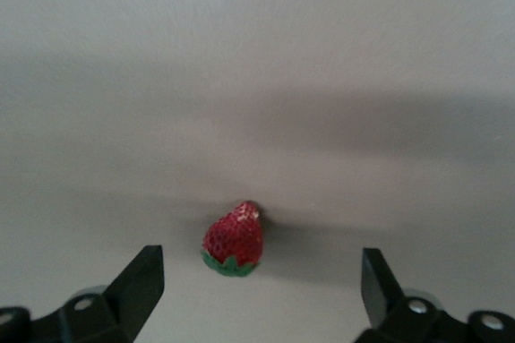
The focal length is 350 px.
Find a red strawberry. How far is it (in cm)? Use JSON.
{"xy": [231, 251], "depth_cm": 17.5}
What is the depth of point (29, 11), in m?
0.177
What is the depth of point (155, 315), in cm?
22.0
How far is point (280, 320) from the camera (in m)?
0.215
